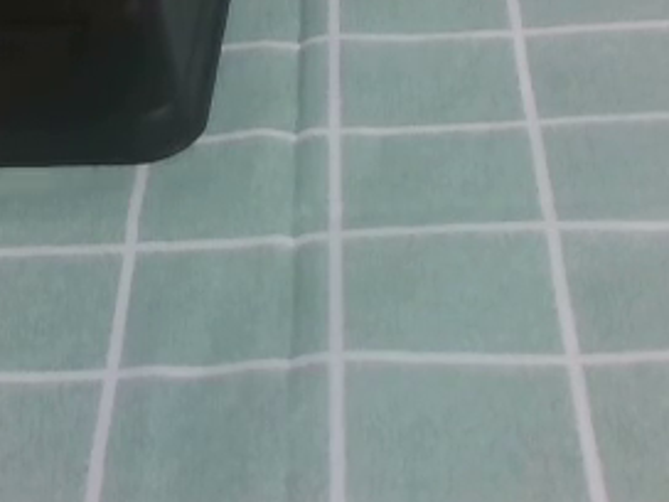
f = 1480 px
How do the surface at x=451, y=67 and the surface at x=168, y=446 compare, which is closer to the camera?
The surface at x=168, y=446.
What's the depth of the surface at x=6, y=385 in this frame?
304mm.
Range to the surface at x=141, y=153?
355mm.
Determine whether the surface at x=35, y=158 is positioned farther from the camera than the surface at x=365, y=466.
Yes.
